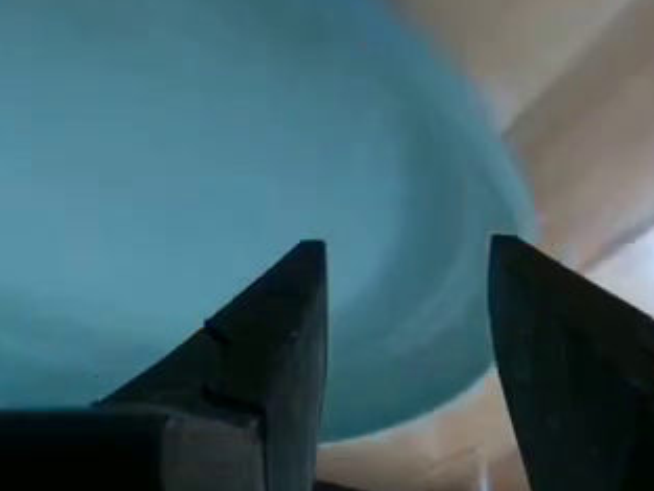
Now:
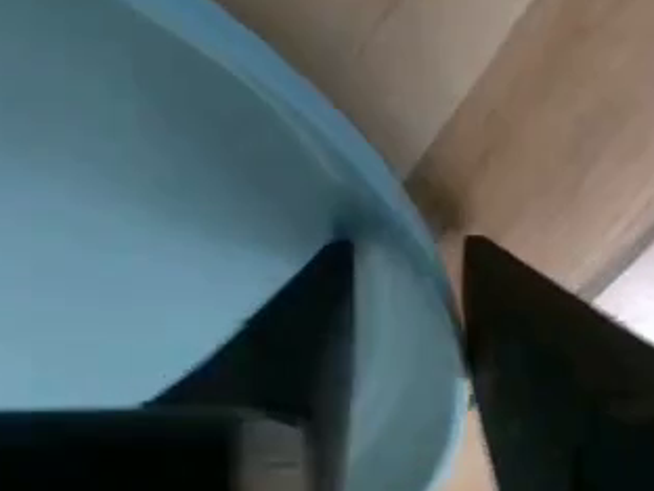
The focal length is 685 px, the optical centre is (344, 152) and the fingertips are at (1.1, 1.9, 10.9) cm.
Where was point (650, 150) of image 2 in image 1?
out of view
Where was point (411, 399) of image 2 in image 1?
[468, 322]
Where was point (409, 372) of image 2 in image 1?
[473, 301]
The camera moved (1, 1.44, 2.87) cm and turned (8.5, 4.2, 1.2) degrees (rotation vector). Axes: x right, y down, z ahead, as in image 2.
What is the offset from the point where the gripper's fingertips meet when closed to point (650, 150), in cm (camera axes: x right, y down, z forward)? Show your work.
In image 1: out of view, so can't triangulate
Depth by eye: about 10.1 cm
Right of the camera = (x - centre x) * depth / focal length = (650 - 344) * 10.1 / 685 = 4.5 cm
Down from the camera = (y - centre y) * depth / focal length = (150 - 152) * 10.1 / 685 = 0.0 cm
From the fingertips = (right, down, depth) - fingertips = (4.5, 0.0, 10.1) - (1.1, 1.9, 10.9) = (3.4, -1.9, -0.8) cm
Between the fingers? no
